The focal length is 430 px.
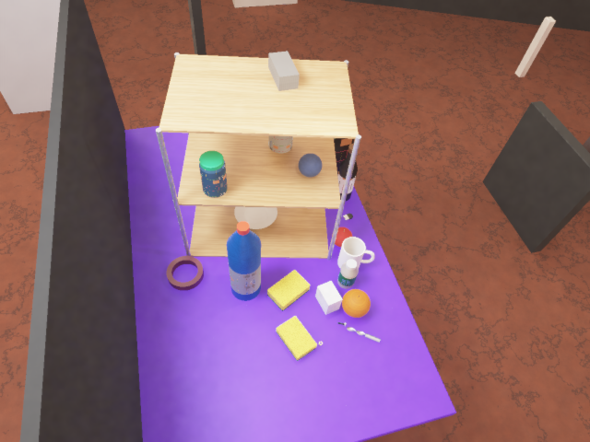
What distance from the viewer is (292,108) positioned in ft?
3.306

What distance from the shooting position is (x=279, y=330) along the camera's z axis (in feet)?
3.921

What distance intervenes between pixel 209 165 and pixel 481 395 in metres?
1.588

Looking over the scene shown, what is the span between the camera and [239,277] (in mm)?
1161

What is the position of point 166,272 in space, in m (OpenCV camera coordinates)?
(-0.379, 0.151, 1.281)

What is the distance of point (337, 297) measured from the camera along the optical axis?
122.5 centimetres

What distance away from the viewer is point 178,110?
97.5 centimetres

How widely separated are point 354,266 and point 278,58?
1.951ft

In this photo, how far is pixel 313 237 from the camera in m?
1.414

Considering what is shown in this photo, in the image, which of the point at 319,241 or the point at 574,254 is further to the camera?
the point at 574,254

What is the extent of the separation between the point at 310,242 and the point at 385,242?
1.041 metres

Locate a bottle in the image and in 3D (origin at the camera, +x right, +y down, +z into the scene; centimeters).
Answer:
[244, 262], at (-12.7, 10.6, 109.8)

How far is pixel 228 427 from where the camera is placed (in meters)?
1.064

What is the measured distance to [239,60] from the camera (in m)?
1.106

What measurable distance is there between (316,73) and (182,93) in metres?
0.337

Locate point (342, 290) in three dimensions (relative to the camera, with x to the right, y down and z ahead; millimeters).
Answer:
(143, 210, 1310)

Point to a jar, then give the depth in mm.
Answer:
(213, 174), 1079 mm

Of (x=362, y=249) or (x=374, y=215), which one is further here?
(x=374, y=215)

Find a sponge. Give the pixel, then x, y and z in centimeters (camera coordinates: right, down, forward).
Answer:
(289,290), at (-1.7, 20.2, 126.2)

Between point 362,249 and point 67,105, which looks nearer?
point 67,105
